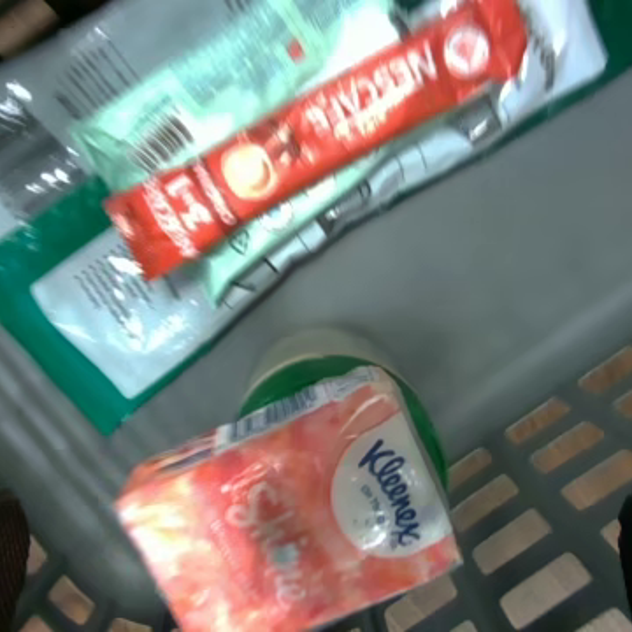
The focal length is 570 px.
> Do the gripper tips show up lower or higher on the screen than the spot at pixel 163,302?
The gripper tips are lower in the image.
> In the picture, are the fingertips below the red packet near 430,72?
Yes.
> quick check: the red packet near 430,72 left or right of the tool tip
Confirmed: right.
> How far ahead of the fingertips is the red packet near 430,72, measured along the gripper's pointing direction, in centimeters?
13.4 cm from the fingertips.
